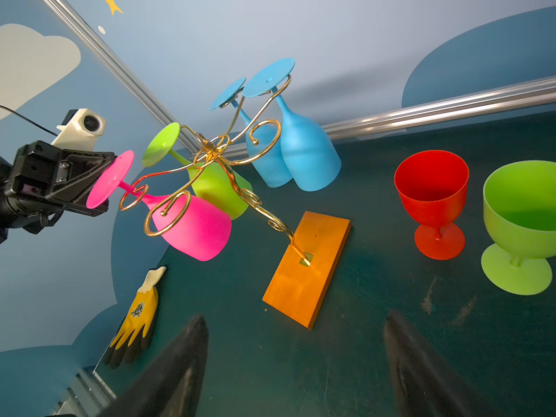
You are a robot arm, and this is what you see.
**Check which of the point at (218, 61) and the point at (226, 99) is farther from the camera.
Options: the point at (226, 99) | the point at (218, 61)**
the point at (218, 61)

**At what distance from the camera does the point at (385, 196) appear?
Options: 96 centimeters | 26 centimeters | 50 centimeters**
50 centimeters

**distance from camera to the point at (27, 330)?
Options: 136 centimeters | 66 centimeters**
66 centimeters

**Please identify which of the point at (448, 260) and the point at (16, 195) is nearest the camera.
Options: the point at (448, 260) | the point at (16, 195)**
the point at (16, 195)

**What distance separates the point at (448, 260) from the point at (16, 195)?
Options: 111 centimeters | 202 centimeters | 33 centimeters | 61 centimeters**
61 centimeters

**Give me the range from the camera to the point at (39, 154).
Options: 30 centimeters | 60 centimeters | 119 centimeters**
30 centimeters

